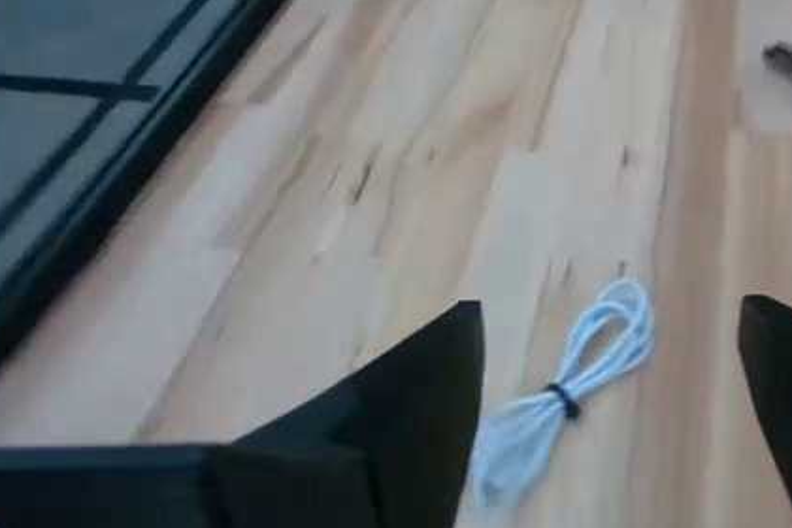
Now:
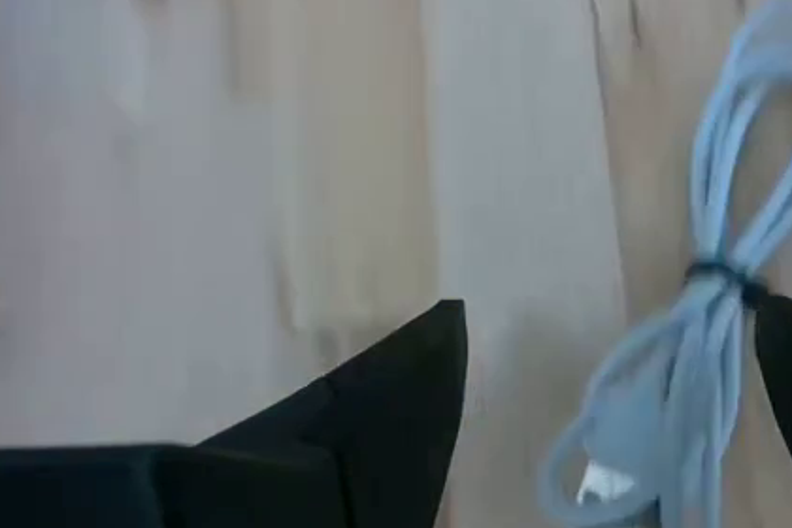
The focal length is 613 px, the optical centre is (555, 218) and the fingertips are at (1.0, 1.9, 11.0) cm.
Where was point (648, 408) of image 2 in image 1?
[502, 439]
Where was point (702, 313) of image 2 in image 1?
[542, 405]
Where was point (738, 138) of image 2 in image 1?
[590, 332]
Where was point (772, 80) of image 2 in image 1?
[615, 311]
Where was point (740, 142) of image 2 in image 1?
[591, 334]
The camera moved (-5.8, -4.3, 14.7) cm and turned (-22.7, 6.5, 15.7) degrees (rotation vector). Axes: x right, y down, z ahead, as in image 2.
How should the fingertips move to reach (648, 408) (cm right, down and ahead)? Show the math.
In image 1: (502, 439)
Lens distortion: small
Without the rotation = (502, 439) rotated by (22.7, -6.5, -15.7) degrees = (463, 206)
Disparity in y = 206 − 408 = -202 px
Pixels from centre = 206 − 218 = -12 px
Depth = (focal length × move down − pixels from centre × move ahead) ÷ disparity = (613 × (-4.3) − (-12) × 14.7) ÷ (-202) = (-2635.9 − (-176.4)) ÷ (-202) = -2459.5 ÷ (-202) = 12.2 cm
Right of the camera = (x − centre x) × depth ÷ focal length = (648 − 555) × 12.2 ÷ 613 = 1.9 cm
Down from the camera = (y − centre y) × depth ÷ focal length = (408 − 218) × 12.2 ÷ 613 = 3.8 cm
Offset = (right, down, depth) − fingertips = (1.9, 3.8, 12.2) − (1.0, 1.9, 11.0) = (0.9, 1.9, 1.2) cm
Between the fingers? no
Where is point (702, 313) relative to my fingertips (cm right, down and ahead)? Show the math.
In image 1: (542, 405)
Lens distortion: small
Without the rotation = (542, 405) rotated by (22.7, -6.5, -15.7) degrees = (491, 166)
Disparity in x = 491 − 702 = -211 px
Pixels from centre = 491 − 555 = -64 px
Depth = (focal length × move right − pixels from centre × move ahead) ÷ disparity = (613 × (-5.8) − (-64) × 14.7) ÷ (-211) = (-3555.4 − (-940.8)) ÷ (-211) = -2614.6 ÷ (-211) = 12.4 cm
Right of the camera = (x − centre x) × depth ÷ focal length = (702 − 555) × 12.4 ÷ 613 = 3.0 cm
Down from the camera = (y − centre y) × depth ÷ focal length = (313 − 218) × 12.4 ÷ 613 = 1.9 cm
Offset = (right, down, depth) − fingertips = (3.0, 1.9, 12.4) − (1.0, 1.9, 11.0) = (2.0, 0.0, 1.4) cm
Between the fingers? maybe
